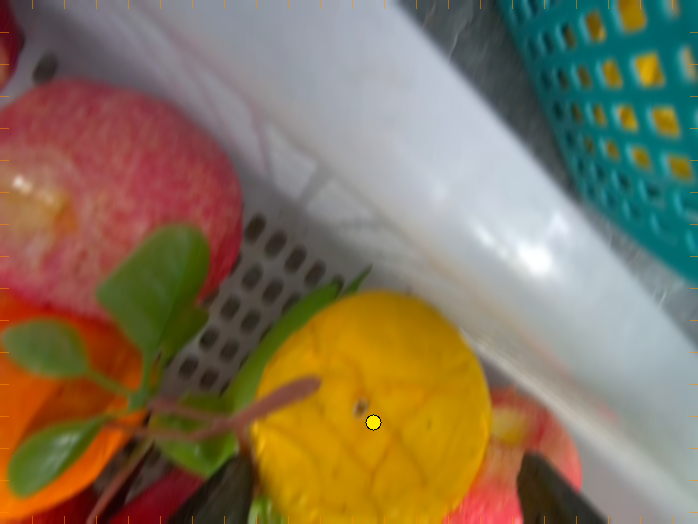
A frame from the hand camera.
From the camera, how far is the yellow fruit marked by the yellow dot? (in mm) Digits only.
80
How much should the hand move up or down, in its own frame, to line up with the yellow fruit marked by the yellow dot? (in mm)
23 up
